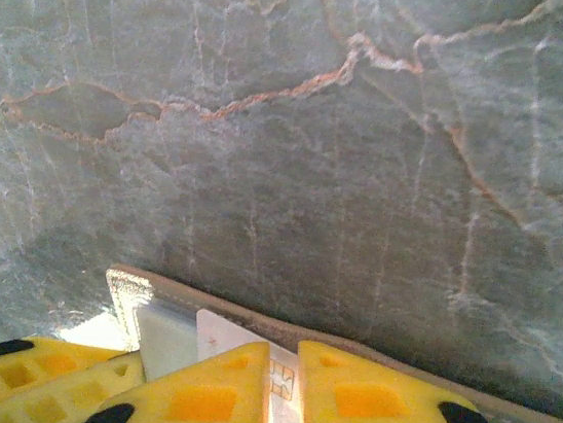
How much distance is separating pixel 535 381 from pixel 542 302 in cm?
1.9

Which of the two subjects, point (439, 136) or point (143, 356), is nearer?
point (439, 136)

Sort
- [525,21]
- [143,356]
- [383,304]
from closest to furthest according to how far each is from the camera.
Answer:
1. [525,21]
2. [383,304]
3. [143,356]

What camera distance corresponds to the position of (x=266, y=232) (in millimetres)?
102

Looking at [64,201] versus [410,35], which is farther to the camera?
[64,201]

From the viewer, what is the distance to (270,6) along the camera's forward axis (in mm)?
79

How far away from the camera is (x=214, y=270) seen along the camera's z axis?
117 millimetres

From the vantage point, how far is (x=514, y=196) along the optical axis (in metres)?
0.070

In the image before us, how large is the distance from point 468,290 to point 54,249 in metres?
0.151

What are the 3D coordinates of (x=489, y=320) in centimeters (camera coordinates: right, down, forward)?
(4.2, 2.2, 8.1)

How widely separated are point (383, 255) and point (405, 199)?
0.57 inches

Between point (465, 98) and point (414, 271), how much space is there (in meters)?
0.037

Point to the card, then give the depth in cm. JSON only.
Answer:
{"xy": [219, 330], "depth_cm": 11.1}

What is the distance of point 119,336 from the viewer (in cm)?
15.9

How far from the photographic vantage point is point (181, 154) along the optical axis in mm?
106

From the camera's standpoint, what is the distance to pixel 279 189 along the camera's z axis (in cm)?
9.5

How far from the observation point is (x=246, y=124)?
0.093m

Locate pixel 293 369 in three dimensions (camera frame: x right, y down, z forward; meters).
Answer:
(0.003, 0.039, 0.099)
